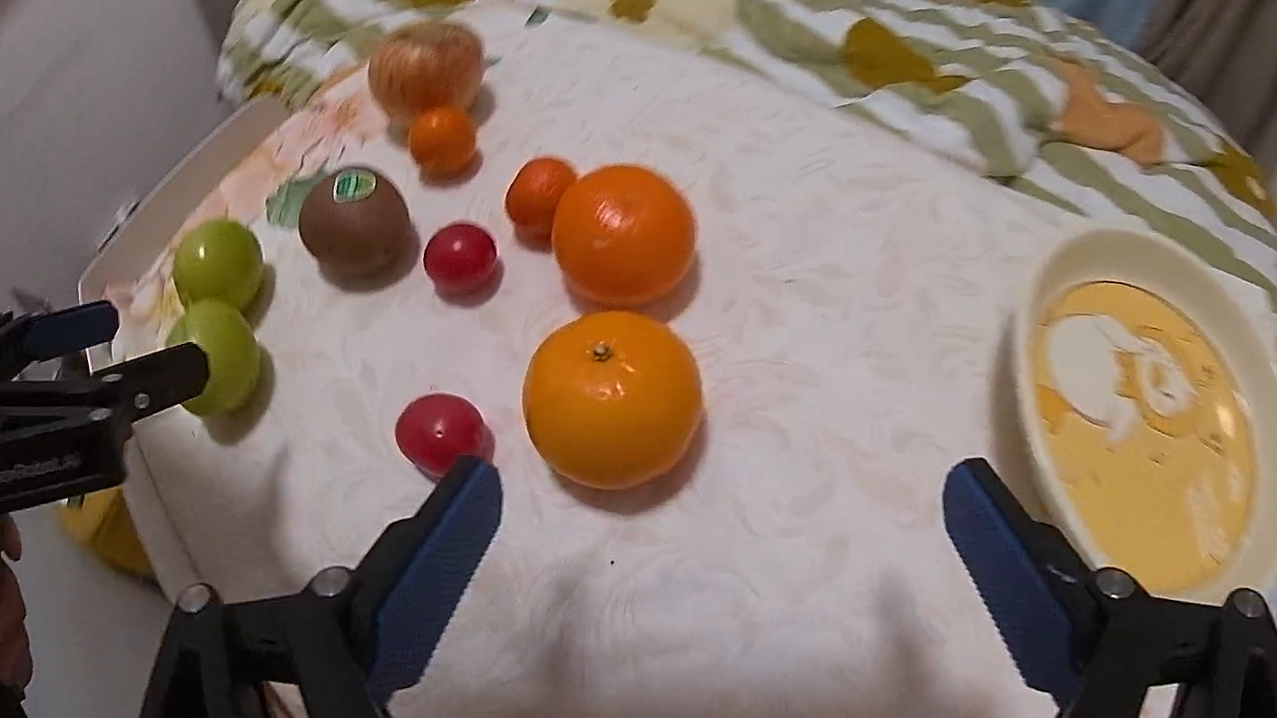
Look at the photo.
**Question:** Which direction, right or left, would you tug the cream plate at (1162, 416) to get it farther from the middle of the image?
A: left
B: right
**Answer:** B

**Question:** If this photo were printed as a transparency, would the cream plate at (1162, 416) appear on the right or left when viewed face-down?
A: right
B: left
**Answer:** B

